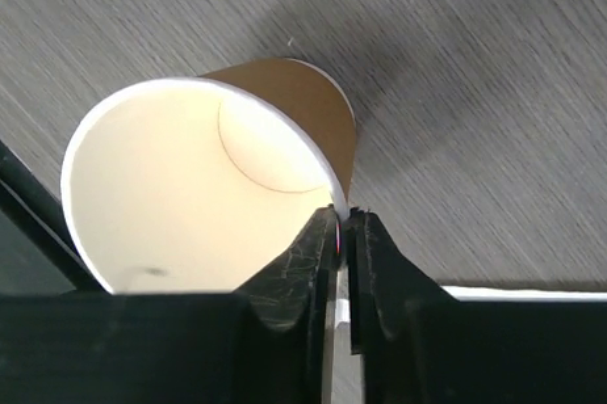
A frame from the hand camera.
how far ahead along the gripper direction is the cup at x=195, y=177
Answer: About 0.043 meters.
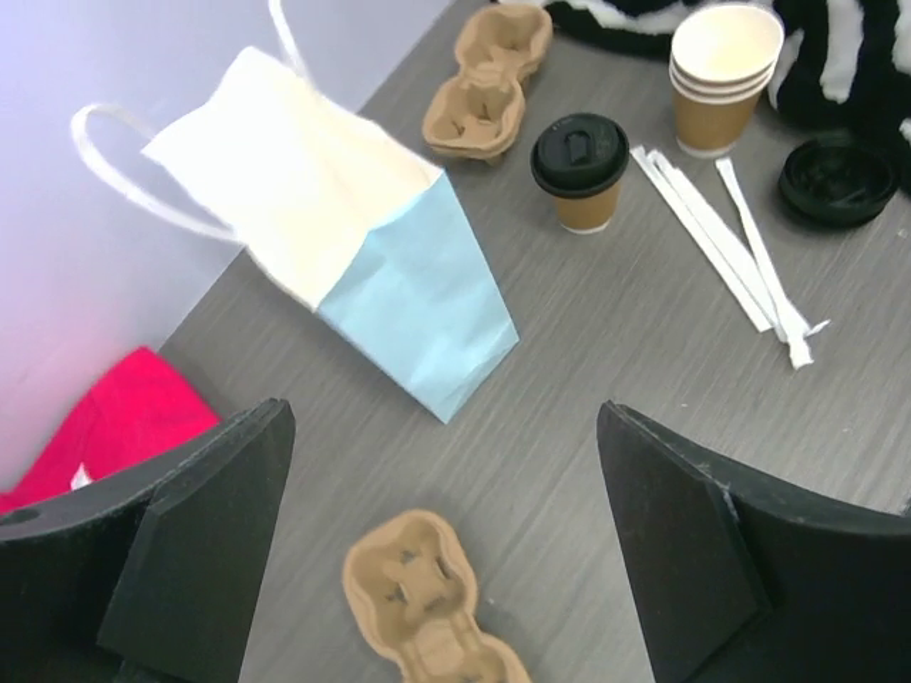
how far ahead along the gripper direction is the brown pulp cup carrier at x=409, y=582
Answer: About 0.072 meters.
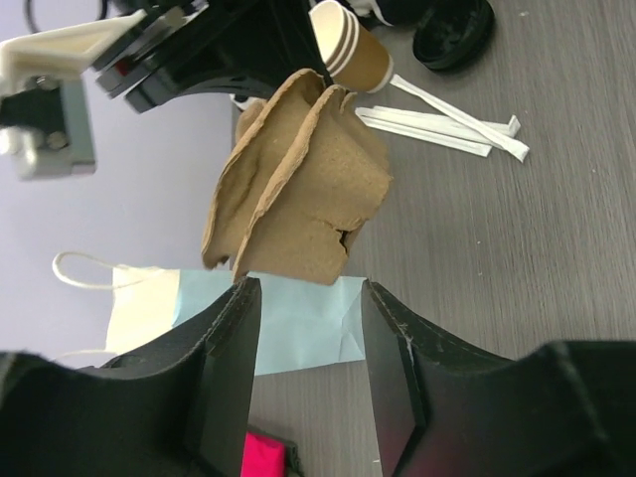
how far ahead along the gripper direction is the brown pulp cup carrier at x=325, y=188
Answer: About 0.042 meters.
